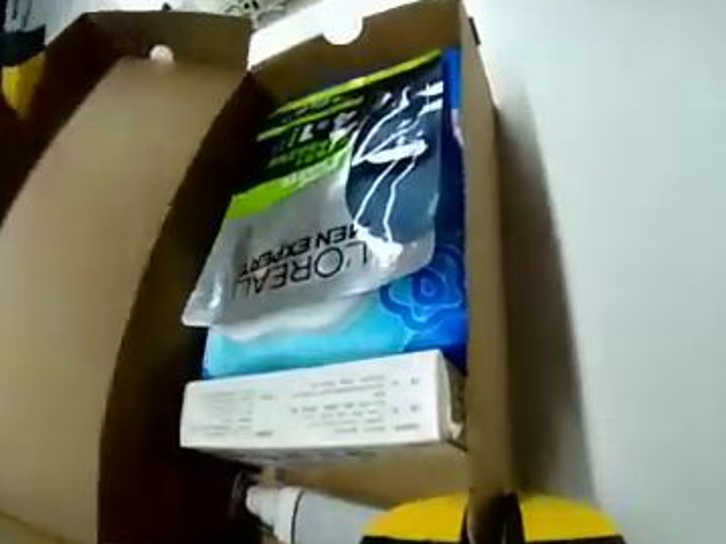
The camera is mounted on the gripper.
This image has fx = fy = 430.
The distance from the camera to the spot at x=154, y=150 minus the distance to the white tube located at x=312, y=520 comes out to 8 centimeters.
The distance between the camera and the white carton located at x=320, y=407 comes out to 12 centimeters.
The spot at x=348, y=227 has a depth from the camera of 16 centimeters.
